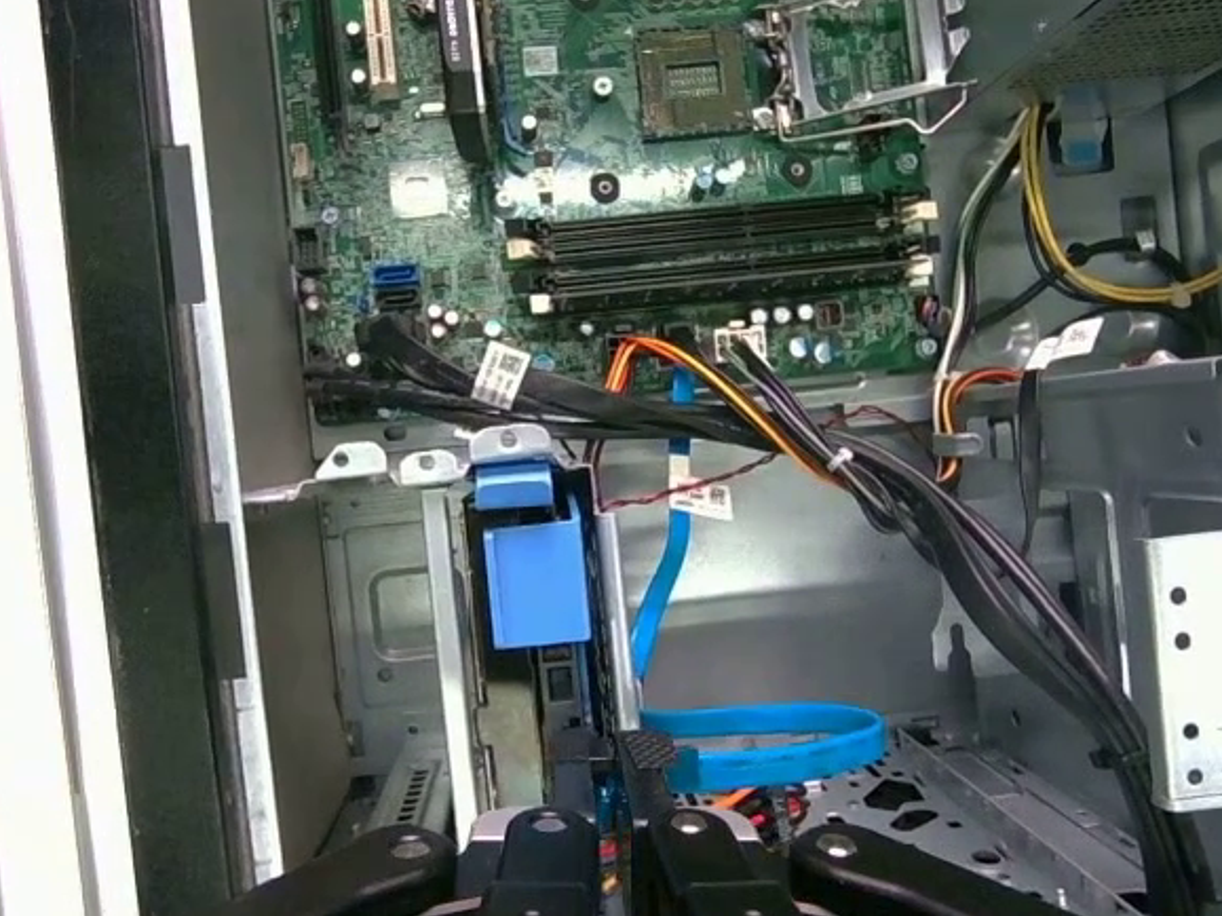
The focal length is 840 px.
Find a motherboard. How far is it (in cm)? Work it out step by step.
Location: (543, 155)
Opposite edges: (288, 157), (921, 157)
Span in pixels = 921 - 288 = 633 px
Real span ≈ 24.2 cm
Depth = focal length * real span / span in pixels = 840 * 24.2 / 633 = 32.1 cm
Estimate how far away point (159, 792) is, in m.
0.162
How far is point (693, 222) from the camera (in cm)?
31.5
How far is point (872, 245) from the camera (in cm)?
31.6
